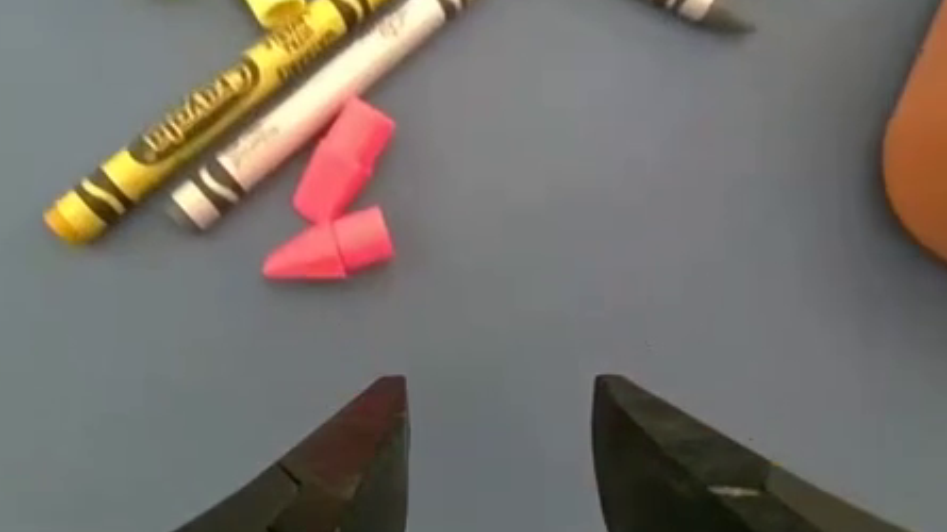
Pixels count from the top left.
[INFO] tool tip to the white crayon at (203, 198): 71 millimeters
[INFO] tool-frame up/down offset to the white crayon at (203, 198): 27 millimeters up
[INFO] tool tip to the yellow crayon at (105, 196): 84 millimeters
